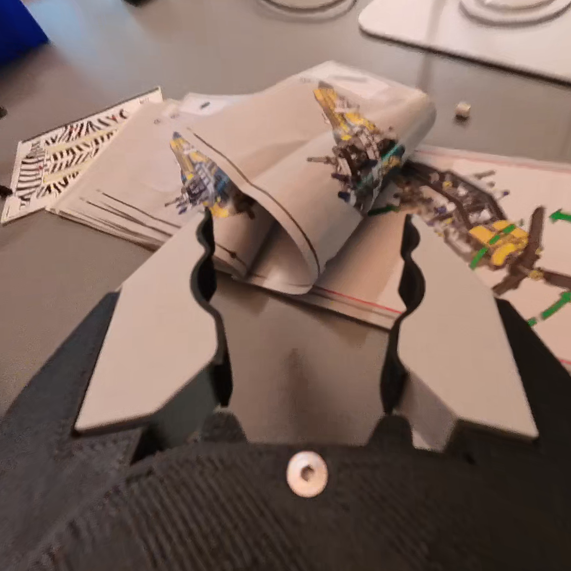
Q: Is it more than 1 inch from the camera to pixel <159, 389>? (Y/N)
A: Y.
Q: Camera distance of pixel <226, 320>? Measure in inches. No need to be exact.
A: Somewhere near 8 inches.
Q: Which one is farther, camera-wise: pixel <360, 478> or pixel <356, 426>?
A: Pixel <356, 426>, I'd say.
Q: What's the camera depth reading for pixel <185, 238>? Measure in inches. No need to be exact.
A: Roughly 4 inches.
